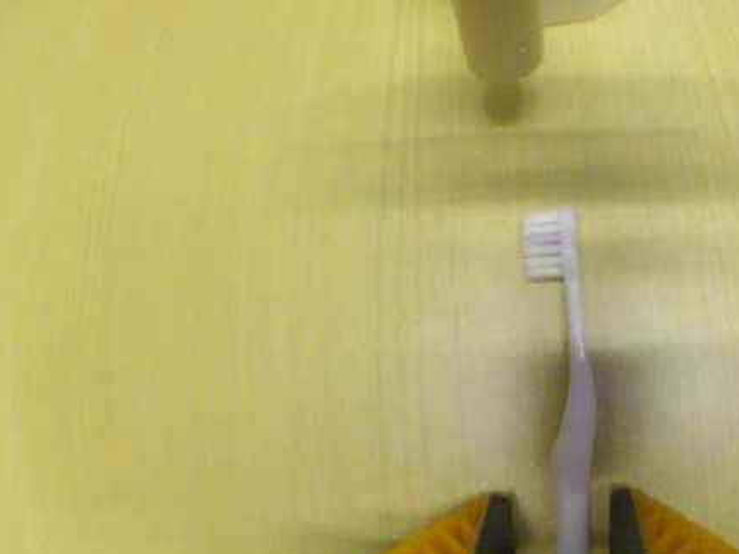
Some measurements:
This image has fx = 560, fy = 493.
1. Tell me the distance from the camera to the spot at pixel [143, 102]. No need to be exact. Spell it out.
Nine inches
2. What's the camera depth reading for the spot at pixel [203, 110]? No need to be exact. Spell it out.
Eight inches
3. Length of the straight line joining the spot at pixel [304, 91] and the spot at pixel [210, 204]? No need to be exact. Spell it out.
Two inches
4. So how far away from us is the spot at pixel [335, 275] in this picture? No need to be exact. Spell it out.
Seven inches
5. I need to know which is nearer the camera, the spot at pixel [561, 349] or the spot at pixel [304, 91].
The spot at pixel [561, 349]
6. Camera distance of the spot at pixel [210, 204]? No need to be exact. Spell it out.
Eight inches
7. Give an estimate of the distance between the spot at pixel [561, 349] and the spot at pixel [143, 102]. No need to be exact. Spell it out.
Eight inches
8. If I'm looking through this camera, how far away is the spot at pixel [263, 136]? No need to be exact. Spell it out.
Eight inches
